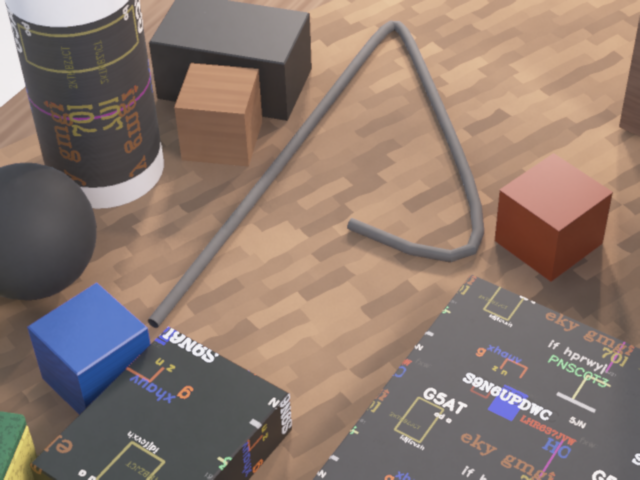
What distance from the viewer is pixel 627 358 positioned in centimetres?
57.5

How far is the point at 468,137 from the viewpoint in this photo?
0.71m

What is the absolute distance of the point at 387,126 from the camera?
721mm

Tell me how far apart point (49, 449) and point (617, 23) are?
0.44 meters

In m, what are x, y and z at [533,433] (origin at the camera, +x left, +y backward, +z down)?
(-0.091, -0.548, 0.083)

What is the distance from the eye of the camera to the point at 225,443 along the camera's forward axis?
539 mm

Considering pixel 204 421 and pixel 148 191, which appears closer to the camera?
pixel 204 421

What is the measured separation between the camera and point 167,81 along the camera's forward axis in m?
0.73

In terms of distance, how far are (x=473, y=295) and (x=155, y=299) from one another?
156 mm

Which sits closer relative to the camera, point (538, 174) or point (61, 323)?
point (61, 323)

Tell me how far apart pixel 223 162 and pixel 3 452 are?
231 millimetres

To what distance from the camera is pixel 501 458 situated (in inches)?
21.26

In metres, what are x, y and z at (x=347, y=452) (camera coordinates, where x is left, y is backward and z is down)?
(-0.012, -0.544, 0.090)

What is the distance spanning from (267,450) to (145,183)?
0.18m

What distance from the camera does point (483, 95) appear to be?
737 millimetres

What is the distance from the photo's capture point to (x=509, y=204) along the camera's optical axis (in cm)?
63.1

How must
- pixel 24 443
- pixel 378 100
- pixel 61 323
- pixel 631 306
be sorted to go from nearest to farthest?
pixel 24 443, pixel 61 323, pixel 631 306, pixel 378 100
